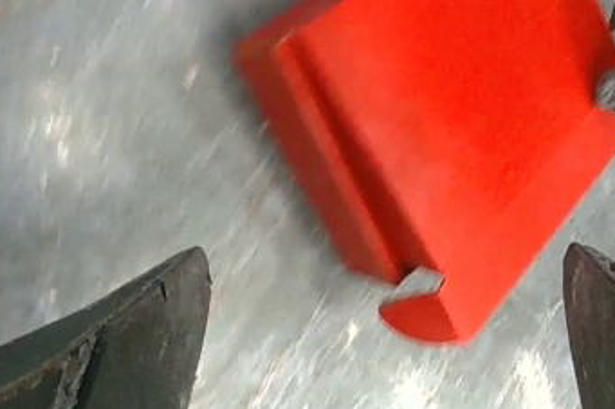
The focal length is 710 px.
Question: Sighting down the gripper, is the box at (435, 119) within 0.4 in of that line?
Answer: No

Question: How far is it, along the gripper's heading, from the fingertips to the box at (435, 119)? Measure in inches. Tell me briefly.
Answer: The axial distance from the jaws to the box at (435, 119) is 2.3 in.

